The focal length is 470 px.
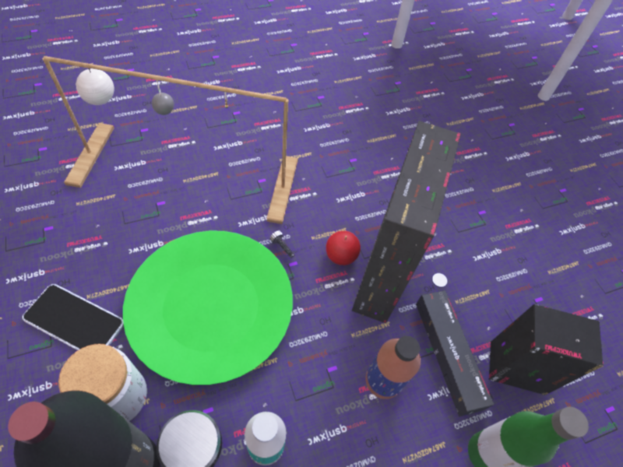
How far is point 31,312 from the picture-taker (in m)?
0.740

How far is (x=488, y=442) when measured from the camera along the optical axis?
620mm

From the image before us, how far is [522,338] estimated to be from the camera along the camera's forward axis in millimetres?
657

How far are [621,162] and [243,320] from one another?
886 mm

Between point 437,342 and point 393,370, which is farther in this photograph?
point 437,342

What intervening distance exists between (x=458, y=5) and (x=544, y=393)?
41.87 inches

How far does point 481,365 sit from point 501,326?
0.083 metres

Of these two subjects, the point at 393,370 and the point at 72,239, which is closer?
the point at 393,370

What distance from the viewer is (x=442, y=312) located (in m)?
0.760

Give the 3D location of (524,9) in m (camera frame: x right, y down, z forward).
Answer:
(0.604, -0.635, 1.328)

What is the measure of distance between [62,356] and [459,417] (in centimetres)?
61.1

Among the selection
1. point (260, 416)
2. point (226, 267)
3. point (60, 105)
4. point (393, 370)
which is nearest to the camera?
point (260, 416)

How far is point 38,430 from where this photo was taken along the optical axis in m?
0.377

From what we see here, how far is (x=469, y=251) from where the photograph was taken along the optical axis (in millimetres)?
874

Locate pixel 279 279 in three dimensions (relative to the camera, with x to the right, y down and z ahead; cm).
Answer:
(-5.3, 7.8, 79.0)

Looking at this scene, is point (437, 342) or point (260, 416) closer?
point (260, 416)

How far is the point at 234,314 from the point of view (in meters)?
0.768

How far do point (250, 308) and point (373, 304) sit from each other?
20.2 centimetres

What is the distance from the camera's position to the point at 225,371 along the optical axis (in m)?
0.702

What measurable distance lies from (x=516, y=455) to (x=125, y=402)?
1.628ft

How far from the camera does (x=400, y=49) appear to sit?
118.7 cm

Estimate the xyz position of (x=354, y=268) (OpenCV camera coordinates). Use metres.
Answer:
(0.077, 0.063, 0.835)

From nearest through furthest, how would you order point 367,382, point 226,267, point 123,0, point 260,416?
point 260,416, point 367,382, point 226,267, point 123,0
